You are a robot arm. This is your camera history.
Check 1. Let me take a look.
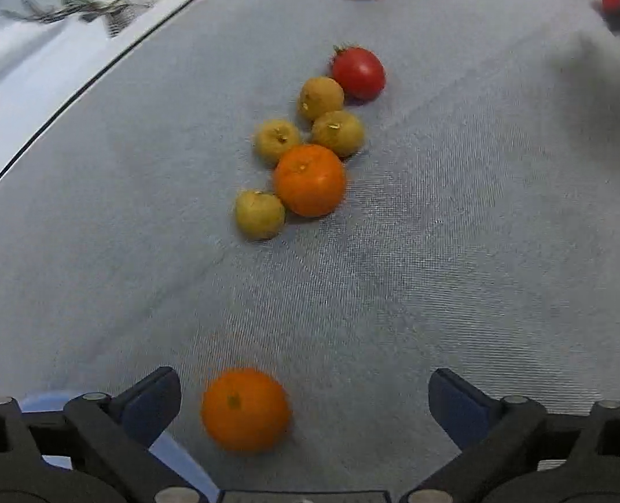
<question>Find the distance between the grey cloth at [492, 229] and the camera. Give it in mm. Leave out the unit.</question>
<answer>199</answer>
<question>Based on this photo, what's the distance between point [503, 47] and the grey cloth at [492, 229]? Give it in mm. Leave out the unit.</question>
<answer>135</answer>
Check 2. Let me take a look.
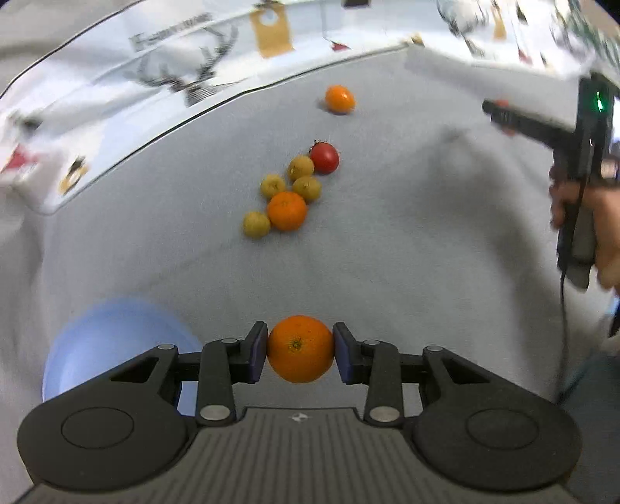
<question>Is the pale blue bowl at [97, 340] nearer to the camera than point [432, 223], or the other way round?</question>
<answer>pale blue bowl at [97, 340]</answer>
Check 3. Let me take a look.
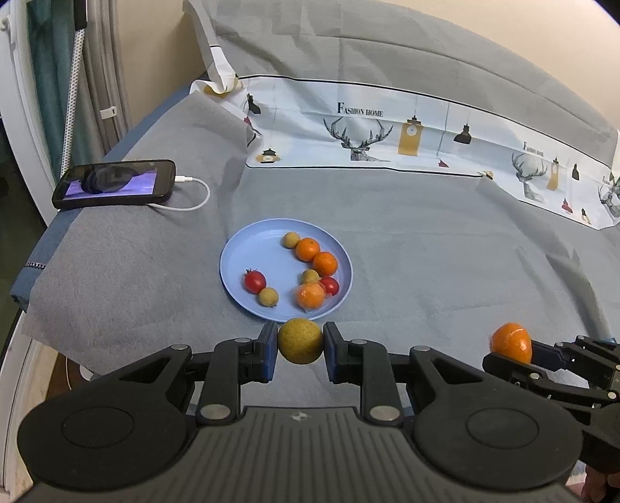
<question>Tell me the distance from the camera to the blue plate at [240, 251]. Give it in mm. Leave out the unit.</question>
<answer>440</answer>
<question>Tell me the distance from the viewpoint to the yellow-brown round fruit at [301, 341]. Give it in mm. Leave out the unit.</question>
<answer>128</answer>
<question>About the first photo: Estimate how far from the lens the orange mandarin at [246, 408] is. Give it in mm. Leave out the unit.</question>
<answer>163</answer>
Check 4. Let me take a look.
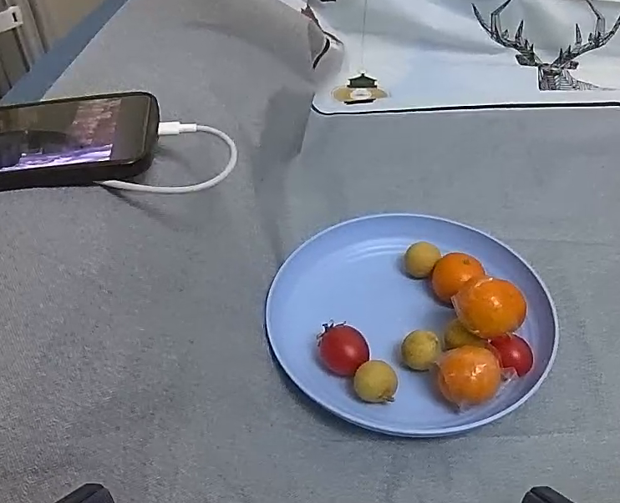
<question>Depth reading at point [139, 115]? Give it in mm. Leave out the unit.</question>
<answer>349</answer>
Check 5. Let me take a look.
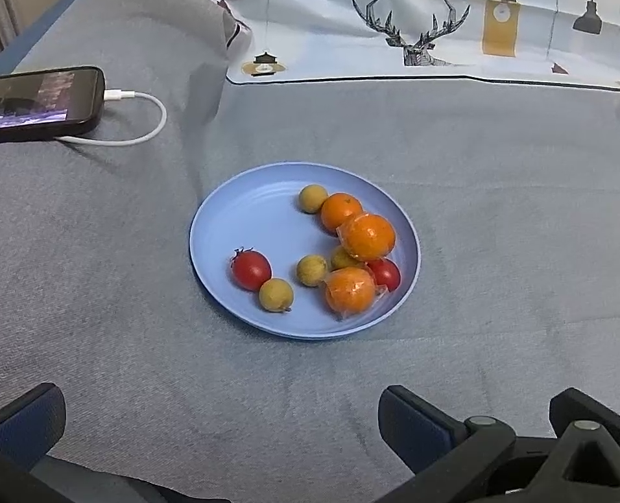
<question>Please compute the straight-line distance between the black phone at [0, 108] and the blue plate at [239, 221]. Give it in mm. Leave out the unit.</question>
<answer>230</answer>
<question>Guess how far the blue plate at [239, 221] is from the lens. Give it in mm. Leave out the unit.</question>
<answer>434</answer>
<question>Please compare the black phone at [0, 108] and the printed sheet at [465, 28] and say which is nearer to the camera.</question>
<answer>black phone</answer>
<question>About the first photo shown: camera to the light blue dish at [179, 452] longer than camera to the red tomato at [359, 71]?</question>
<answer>No.</answer>
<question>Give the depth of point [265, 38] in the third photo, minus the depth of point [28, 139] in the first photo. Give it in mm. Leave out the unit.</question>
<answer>238</answer>
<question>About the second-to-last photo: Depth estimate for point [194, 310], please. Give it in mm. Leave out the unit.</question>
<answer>341</answer>
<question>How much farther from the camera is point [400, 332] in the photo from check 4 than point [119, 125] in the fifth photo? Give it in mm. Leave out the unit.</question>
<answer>98</answer>
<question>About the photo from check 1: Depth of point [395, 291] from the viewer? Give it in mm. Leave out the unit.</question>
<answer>198</answer>
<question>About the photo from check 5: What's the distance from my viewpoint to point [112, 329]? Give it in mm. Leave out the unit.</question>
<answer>275</answer>
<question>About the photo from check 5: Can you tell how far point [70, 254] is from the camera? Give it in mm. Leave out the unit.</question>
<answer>261</answer>
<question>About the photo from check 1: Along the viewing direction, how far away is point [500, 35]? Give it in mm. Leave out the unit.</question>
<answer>243</answer>
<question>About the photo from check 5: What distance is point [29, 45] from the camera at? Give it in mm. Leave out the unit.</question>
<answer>355</answer>
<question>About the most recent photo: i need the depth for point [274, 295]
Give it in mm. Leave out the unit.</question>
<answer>369</answer>
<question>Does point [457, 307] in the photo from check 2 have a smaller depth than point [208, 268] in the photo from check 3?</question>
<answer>Yes.</answer>
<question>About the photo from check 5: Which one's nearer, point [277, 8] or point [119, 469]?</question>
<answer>point [119, 469]</answer>
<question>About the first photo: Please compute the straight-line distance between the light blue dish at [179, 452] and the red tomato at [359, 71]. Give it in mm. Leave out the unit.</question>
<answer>216</answer>
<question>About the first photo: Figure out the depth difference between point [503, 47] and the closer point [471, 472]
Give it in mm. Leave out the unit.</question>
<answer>174</answer>
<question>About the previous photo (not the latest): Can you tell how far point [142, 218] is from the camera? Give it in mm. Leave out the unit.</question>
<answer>330</answer>
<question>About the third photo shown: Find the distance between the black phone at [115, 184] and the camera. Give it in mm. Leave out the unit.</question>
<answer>280</answer>
